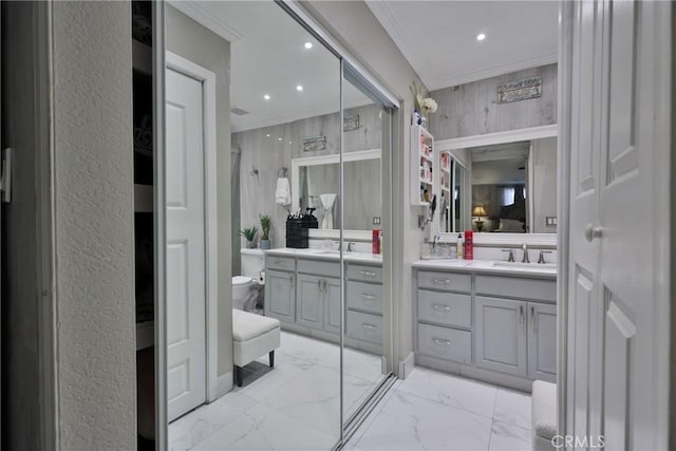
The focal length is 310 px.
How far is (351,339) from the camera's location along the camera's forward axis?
7.61 feet

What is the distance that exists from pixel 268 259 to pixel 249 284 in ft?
0.65

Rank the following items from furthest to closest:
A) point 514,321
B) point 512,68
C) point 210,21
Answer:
point 512,68 > point 514,321 > point 210,21

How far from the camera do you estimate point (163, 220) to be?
2.67 feet

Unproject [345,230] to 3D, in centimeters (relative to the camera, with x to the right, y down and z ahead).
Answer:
(6, 4, 226)

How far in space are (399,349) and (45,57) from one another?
8.62 feet

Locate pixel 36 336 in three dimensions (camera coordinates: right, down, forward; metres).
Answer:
(-0.53, 0.19, 0.53)

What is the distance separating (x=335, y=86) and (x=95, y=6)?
142 cm

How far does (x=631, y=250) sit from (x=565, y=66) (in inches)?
37.6

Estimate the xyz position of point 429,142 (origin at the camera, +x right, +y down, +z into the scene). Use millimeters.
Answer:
(883, -806, 2947)

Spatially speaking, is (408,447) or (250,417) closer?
(250,417)

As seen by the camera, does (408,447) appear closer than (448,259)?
Yes

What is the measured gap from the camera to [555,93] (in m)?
2.62

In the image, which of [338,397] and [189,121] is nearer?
[189,121]

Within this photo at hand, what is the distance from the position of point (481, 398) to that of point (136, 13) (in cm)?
281

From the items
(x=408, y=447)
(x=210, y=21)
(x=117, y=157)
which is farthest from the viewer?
(x=408, y=447)

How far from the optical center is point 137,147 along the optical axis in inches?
30.8

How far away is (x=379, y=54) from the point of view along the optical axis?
2117 mm

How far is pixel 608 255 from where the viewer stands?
0.56 metres

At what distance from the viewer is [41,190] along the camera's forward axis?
1.75 ft

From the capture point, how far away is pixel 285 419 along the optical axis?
5.08ft

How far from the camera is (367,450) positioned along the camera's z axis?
1.75m

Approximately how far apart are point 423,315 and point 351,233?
102 centimetres
